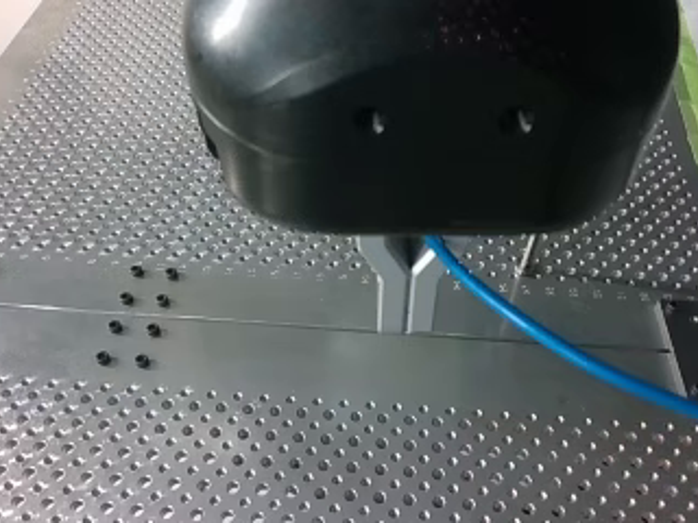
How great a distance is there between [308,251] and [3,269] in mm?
262

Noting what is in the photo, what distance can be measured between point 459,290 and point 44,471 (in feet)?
1.129

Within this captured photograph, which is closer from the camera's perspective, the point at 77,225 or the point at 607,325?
the point at 607,325

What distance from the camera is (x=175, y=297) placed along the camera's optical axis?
0.558 m

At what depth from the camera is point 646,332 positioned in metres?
0.541

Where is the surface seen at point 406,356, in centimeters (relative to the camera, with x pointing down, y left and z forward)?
(7.5, -4.6, 52.1)

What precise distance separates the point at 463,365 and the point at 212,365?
196 millimetres

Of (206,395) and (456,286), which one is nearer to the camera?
(206,395)

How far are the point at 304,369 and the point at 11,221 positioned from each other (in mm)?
318

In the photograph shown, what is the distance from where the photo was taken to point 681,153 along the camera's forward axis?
69.6cm

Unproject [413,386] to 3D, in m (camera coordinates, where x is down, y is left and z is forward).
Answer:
(0.096, -0.049, 0.503)

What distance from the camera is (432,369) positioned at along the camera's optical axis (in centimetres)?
51.3

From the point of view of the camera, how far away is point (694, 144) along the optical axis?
0.706m

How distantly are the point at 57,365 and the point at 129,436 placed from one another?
91 mm

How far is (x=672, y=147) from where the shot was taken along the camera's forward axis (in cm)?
70.3

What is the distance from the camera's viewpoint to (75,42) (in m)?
0.823

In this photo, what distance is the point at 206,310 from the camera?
54.9cm

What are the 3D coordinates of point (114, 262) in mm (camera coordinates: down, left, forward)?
(1, 205, 584)

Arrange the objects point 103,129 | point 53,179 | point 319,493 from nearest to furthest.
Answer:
point 319,493 → point 53,179 → point 103,129

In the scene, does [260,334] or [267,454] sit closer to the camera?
[267,454]

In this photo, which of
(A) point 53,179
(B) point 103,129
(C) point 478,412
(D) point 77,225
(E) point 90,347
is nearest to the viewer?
(C) point 478,412

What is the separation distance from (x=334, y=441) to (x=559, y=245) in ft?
0.928

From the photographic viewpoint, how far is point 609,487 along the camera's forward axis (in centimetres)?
45.0
